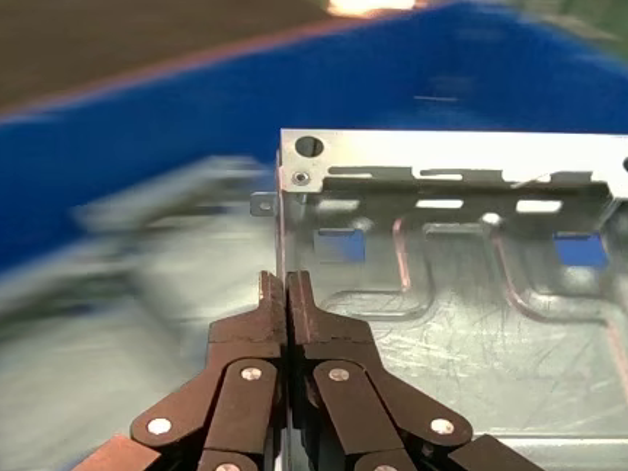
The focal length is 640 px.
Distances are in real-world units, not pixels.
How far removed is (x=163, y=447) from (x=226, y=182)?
28.8 cm

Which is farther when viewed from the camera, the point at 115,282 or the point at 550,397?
the point at 115,282

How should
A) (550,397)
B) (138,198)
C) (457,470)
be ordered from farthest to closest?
(138,198) > (550,397) > (457,470)

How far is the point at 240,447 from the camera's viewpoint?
91 mm

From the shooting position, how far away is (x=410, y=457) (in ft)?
0.328

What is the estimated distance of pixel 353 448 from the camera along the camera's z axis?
0.092m

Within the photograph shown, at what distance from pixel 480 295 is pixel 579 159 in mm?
49

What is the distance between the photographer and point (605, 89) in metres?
0.391

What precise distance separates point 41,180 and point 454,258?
0.724 feet

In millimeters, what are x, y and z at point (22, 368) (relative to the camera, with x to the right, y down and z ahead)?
(-134, 61, 274)

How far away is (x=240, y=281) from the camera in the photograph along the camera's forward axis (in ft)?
1.086

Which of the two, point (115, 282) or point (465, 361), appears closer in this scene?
point (465, 361)

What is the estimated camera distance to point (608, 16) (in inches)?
113.78

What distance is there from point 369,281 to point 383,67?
27.1 centimetres

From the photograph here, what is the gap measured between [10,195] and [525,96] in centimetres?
32.2

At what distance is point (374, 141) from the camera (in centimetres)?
19.1

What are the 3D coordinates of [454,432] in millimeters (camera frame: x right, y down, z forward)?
(22, 31, 100)

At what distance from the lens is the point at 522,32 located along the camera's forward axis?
425mm

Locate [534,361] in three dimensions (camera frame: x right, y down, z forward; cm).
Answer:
(5.9, 3.5, 17.8)

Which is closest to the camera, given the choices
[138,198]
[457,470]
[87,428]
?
[457,470]

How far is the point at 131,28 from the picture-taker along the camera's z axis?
686 millimetres

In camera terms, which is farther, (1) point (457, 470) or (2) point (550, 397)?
(2) point (550, 397)

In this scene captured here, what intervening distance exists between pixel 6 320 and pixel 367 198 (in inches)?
7.84
